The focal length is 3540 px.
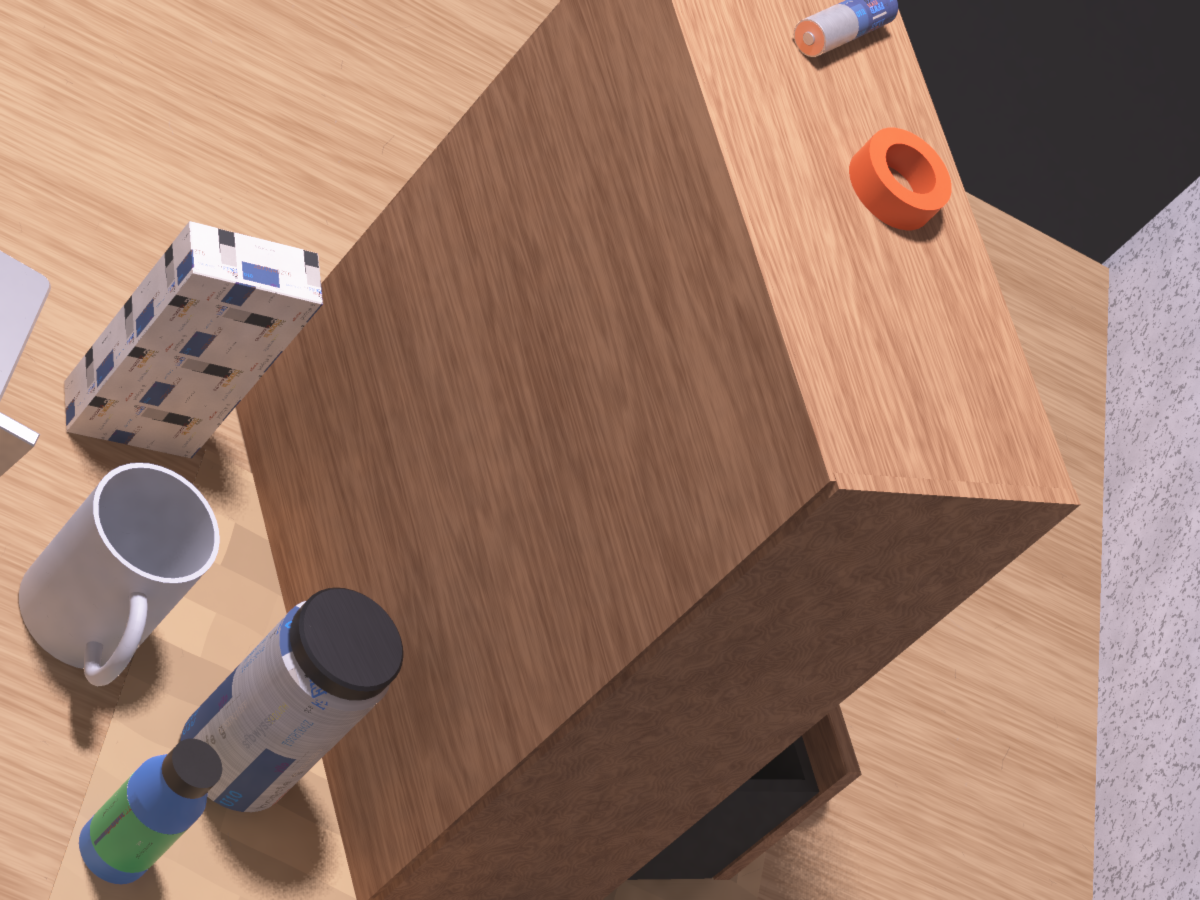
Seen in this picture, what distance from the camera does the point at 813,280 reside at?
178.9 cm

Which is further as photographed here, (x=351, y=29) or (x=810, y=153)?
(x=351, y=29)

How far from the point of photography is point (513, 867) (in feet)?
6.711

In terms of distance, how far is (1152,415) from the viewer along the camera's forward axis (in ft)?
8.520

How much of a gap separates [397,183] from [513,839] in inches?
22.07

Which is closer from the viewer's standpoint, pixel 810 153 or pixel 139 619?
pixel 810 153

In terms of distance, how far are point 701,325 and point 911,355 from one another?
0.108 metres

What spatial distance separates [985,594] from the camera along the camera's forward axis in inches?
97.82

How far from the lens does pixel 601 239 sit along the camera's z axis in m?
1.888

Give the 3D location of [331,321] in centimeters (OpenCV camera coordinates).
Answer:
(-16.1, -7.7, 211.5)

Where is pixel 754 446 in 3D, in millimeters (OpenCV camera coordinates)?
(77, -2, 1767)

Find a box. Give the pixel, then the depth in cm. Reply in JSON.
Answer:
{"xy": [192, 340], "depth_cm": 205.9}

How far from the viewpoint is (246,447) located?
2.191 metres

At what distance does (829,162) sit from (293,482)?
45.7 centimetres

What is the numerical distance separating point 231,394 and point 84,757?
0.243 meters

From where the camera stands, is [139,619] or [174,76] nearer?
[139,619]

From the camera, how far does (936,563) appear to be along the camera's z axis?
1824 millimetres

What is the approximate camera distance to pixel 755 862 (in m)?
2.234
